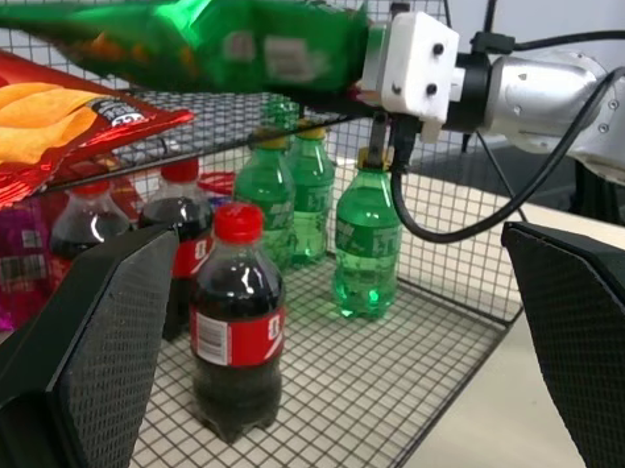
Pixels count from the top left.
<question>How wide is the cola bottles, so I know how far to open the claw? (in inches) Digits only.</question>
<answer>2.2</answer>
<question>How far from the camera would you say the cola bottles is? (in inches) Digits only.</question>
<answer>11.9</answer>
